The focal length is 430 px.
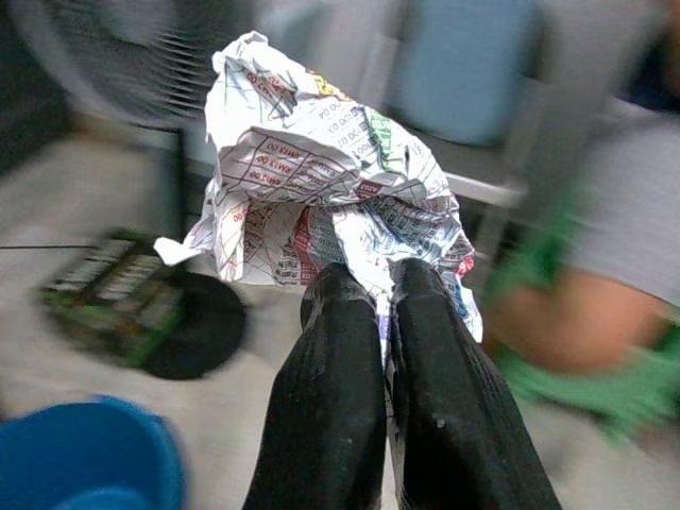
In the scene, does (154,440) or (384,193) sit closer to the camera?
(384,193)

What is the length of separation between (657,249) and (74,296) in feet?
3.132

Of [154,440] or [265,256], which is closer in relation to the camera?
[265,256]

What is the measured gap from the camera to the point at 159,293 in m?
0.880

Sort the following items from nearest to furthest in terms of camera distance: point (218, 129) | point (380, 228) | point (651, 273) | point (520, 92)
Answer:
point (218, 129)
point (380, 228)
point (651, 273)
point (520, 92)

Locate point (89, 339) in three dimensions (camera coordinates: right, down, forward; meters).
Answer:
(-0.492, 0.167, 0.842)

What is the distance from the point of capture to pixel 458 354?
6.4 cm

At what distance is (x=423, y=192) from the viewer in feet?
0.316

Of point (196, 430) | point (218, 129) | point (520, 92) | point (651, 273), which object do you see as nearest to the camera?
point (218, 129)

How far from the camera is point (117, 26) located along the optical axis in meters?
0.488

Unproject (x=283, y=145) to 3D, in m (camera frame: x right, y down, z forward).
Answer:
(-0.011, -0.020, 0.080)

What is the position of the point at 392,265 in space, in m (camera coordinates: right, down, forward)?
(0.011, 0.002, 0.094)

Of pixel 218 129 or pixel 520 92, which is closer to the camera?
pixel 218 129

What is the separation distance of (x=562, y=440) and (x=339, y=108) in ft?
3.442

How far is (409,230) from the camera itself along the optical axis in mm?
107

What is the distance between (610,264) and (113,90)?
0.659 meters

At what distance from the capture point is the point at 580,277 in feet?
1.857

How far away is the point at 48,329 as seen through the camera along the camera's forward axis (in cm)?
91.1

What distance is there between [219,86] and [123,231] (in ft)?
3.218

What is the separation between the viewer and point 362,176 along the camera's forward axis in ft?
0.285

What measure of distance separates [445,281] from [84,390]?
3.077ft

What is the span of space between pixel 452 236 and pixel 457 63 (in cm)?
102.1

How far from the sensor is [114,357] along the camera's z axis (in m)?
0.858
